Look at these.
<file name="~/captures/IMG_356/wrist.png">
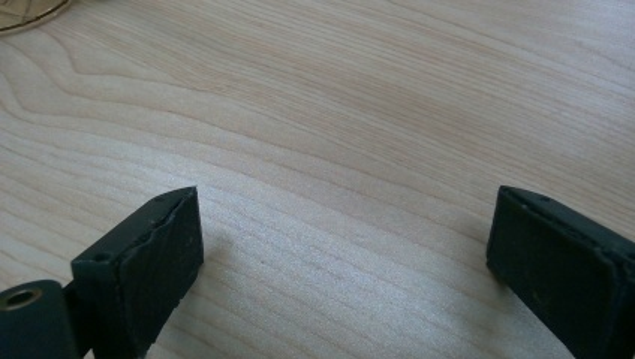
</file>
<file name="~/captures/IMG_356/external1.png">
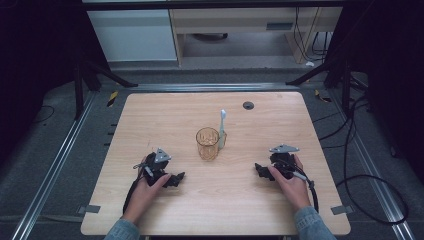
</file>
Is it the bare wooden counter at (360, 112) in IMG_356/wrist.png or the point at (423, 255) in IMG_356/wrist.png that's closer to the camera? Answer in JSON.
{"result": "point at (423, 255) in IMG_356/wrist.png"}
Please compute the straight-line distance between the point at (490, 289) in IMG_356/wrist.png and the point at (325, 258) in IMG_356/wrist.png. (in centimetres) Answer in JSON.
{"result_cm": 4.9}
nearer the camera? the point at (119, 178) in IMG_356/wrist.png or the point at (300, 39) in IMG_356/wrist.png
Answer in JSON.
{"result": "point at (119, 178) in IMG_356/wrist.png"}
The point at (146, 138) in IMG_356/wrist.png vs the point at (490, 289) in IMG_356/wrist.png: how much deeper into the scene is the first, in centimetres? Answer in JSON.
{"result_cm": 2.7}
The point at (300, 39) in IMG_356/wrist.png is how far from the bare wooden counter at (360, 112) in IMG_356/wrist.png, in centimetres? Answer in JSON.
{"result_cm": 4.9}
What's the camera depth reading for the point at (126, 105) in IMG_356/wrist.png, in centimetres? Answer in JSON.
{"result_cm": 13.0}
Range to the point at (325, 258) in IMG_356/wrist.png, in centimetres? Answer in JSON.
{"result_cm": 10.0}
